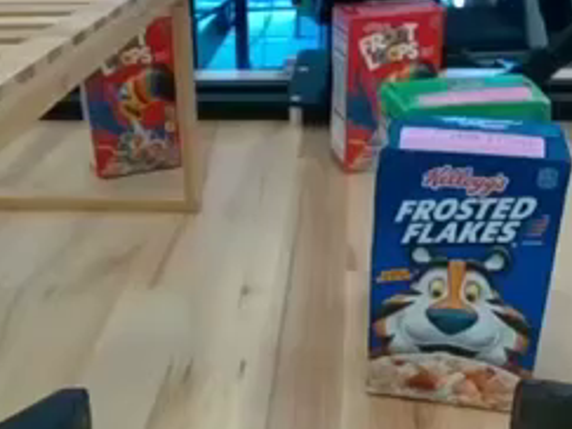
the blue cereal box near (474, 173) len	5.2 inches
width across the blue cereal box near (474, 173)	3.0 inches
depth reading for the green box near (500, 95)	14.1 inches
